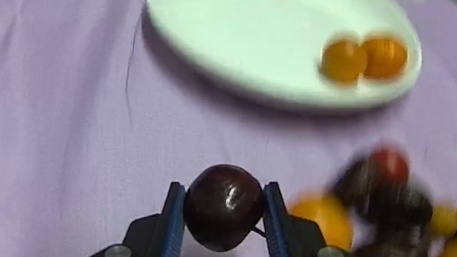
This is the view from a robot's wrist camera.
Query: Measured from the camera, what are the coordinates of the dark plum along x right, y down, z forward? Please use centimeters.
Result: 0.1, 3.7, 10.9
